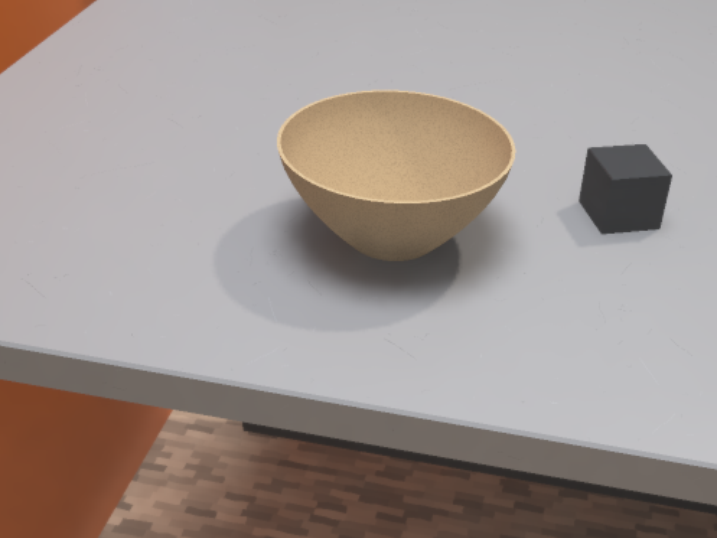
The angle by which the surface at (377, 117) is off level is 66°.
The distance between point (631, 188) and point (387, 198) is 16.6 cm.
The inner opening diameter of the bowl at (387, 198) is 14.5 cm.
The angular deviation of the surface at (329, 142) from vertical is 29°.
